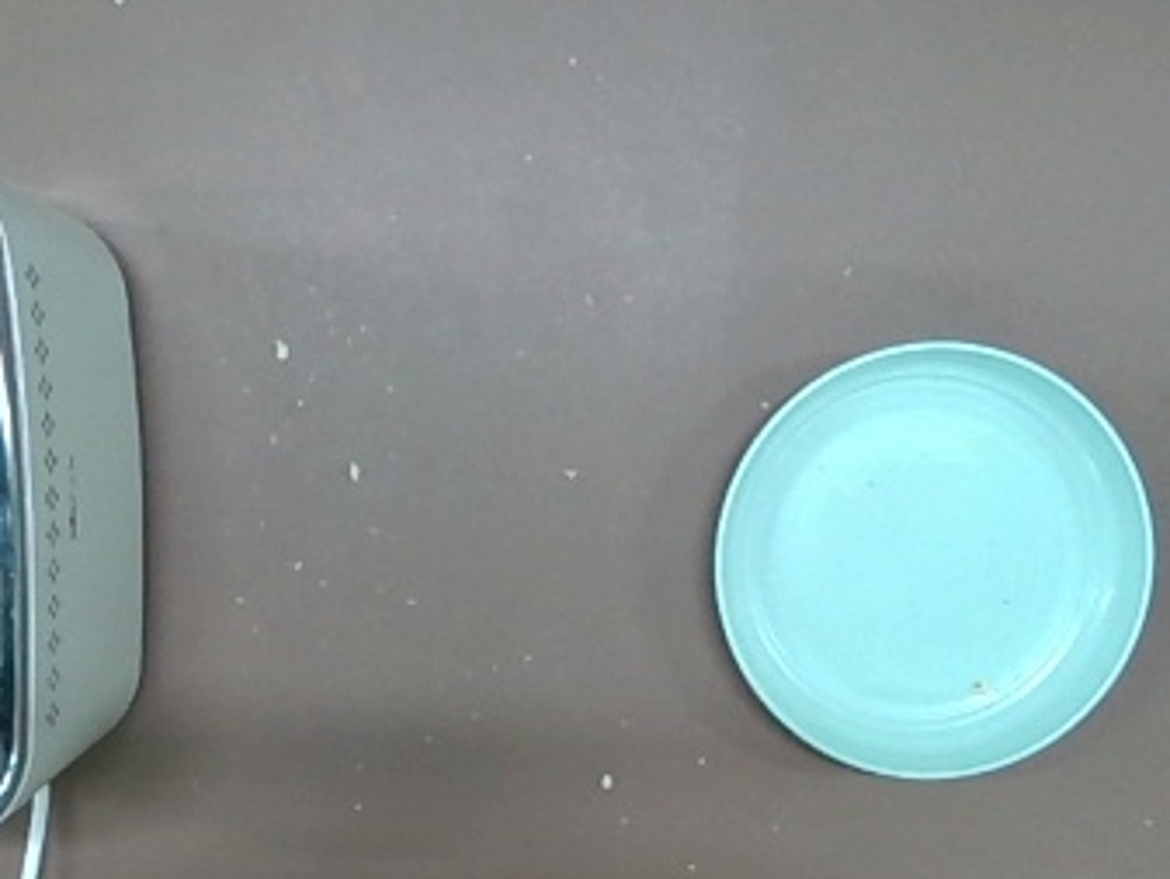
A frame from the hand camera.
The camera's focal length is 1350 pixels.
Operator: To lose sight of the blue plate @ (939, 554) as quickly as possible by panning, which way should the camera go, left or right?
Robot: left
Operator: Laying a cloth over one half of the frame, left or right, which half leaves the blue plate @ (939, 554) uncovered?
Robot: left
